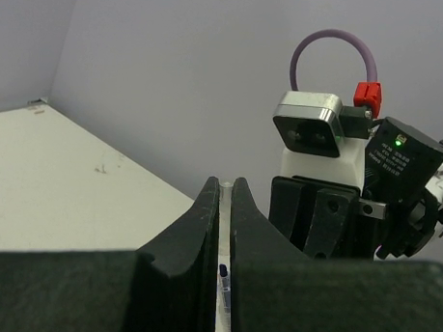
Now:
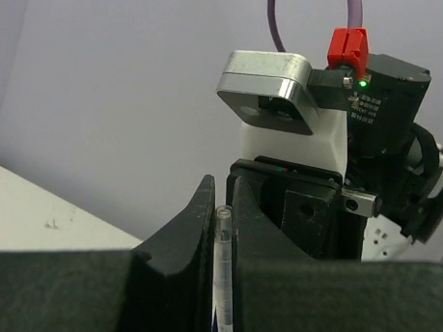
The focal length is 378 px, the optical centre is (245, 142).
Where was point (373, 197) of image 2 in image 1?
moved
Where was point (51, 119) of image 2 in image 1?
[105, 70]
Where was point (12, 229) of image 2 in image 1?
[66, 170]
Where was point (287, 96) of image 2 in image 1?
moved
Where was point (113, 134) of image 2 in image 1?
[161, 89]
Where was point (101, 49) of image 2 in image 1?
[155, 4]
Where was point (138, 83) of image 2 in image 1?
[188, 40]
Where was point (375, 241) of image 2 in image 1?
hidden
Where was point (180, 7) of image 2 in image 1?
out of view
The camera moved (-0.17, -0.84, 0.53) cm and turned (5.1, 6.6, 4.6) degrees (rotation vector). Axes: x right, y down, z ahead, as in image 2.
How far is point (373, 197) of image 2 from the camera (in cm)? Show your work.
In image 1: it moved, so can't triangulate
Depth by eye ≈ 17.8 cm
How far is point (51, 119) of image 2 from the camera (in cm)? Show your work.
In image 1: (105, 70)
Lens distortion: small
With the camera's turn undone = (105, 70) rotated by (-5.1, -6.6, -4.6) degrees = (51, 115)
Parallax in y = 115 - 119 = -4 px, too small to triangulate
Depth by eye ≈ 86.7 cm
